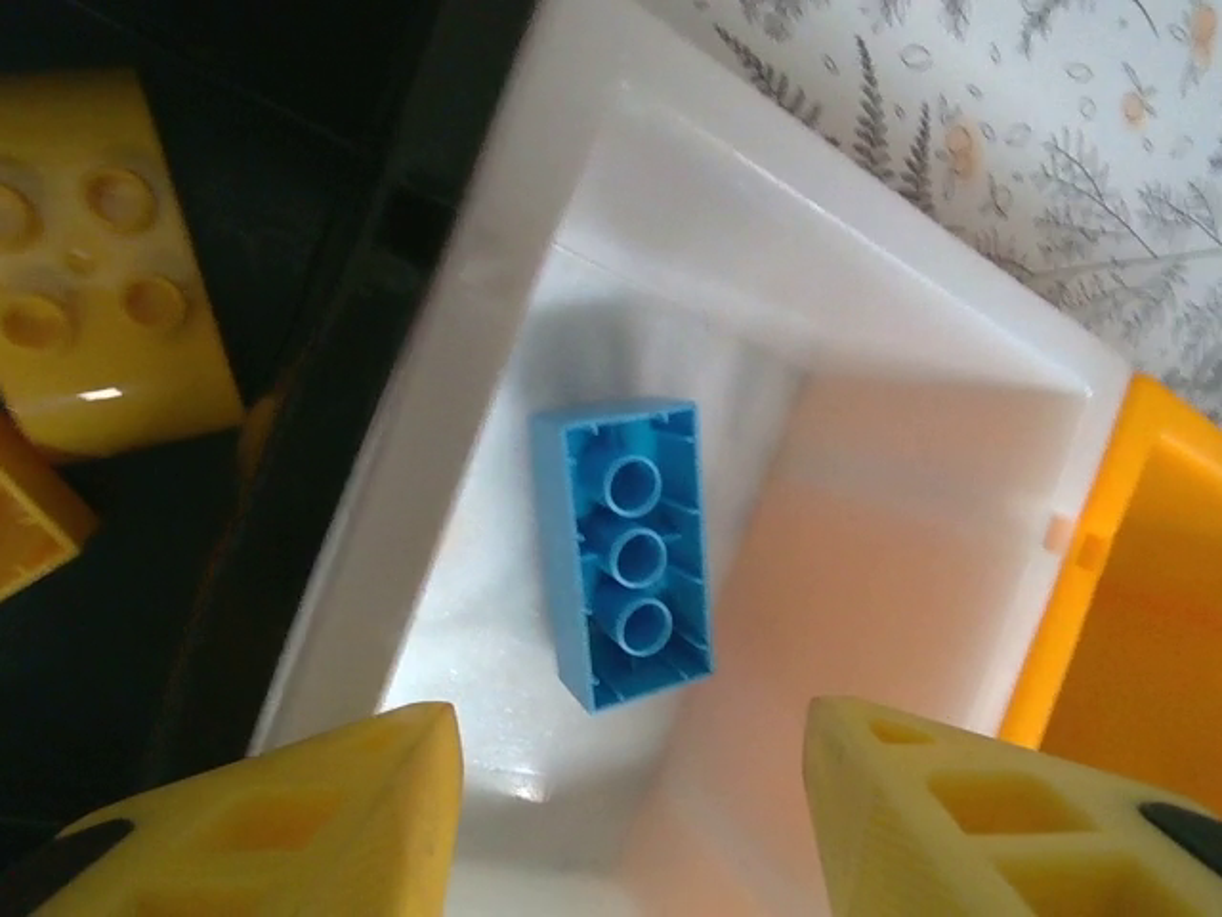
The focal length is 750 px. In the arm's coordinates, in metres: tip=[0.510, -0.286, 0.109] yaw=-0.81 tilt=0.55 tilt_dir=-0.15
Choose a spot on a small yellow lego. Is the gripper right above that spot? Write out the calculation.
Small yellow lego: pixel (111, 352)
Going straight down, the gripper lands at: (468, 572)
Offset right in the picture: about -0.061 m
Offset up in the picture: about 0.049 m
Picture right, in the arm's axes = (cos(yaw), sin(yaw)) = (cos(-0.81), sin(-0.81)) = (0.689, -0.724)
Picture up, in the arm's axes = (-sin(yaw), cos(yaw)) = (0.724, 0.689)
Move = offset right * picture right + offset up * picture up = -0.061 * (0.689, -0.724) + 0.049 * (0.724, 0.689) = (-0.007, 0.078) m
Goal = tip + move = (0.510, -0.286) + (-0.007, 0.078) = (0.503, -0.208) m
Length of the move = sqrt((-0.007)^2 + 0.078^2) = 0.078 m
Lined up (within 0.02 m)? 0.078 >= 0.02, so no
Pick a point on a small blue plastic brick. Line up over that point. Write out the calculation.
Small blue plastic brick: pixel (617, 467)
Going straight down, the gripper lands at: (468, 572)
Offset right in the picture: about 0.027 m
Offset up in the picture: about 0.025 m
Picture right, in the arm's axes = (cos(yaw), sin(yaw)) = (cos(-0.81), sin(-0.81)) = (0.689, -0.724)
Picture up, in the arm's axes = (-sin(yaw), cos(yaw)) = (0.724, 0.689)
Move = offset right * picture right + offset up * picture up = 0.027 * (0.689, -0.724) + 0.025 * (0.724, 0.689) = (0.037, -0.002) m
Goal = tip + move = (0.510, -0.286) + (0.037, -0.002) = (0.547, -0.288) m
Length of the move = sqrt(0.037^2 + (-0.002)^2) = 0.037 m
Lined up before the move (within 0.02 m)? 0.037 >= 0.02, so no
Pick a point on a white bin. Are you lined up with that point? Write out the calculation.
White bin: pixel (728, 295)
Going straight down, the gripper lands at: (468, 572)
Offset right in the picture: about 0.057 m
Offset up in the picture: about 0.062 m
Picture right, in the arm's axes = (cos(yaw), sin(yaw)) = (cos(-0.81), sin(-0.81)) = (0.689, -0.724)
Picture up, in the arm's axes = (-sin(yaw), cos(yaw)) = (0.724, 0.689)
Move = offset right * picture right + offset up * picture up = 0.057 * (0.689, -0.724) + 0.062 * (0.724, 0.689) = (0.084, 0.001) m
Goal = tip + move = (0.510, -0.286) + (0.084, 0.001) = (0.594, -0.285) m
Length of the move = sqrt(0.084^2 + 0.001^2) = 0.084 m
Lined up (within 0.02 m)? 0.084 >= 0.02, so no
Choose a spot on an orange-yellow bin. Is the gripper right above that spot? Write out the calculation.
Orange-yellow bin: pixel (1117, 692)
Going straight down, the gripper lands at: (468, 572)
Offset right in the picture: about 0.177 m
Offset up in the picture: about -0.050 m
Picture right, in the arm's axes = (cos(yaw), sin(yaw)) = (cos(-0.81), sin(-0.81)) = (0.689, -0.724)
Picture up, in the arm's axes = (-sin(yaw), cos(yaw)) = (0.724, 0.689)
Move = offset right * picture right + offset up * picture up = 0.177 * (0.689, -0.724) + (-0.050) * (0.724, 0.689) = (0.086, -0.163) m
Goal = tip + move = (0.510, -0.286) + (0.086, -0.163) = (0.596, -0.449) m
Length of the move = sqrt(0.086^2 + (-0.163)^2) = 0.184 m
Lined up (within 0.02 m)? 0.184 >= 0.02, so no
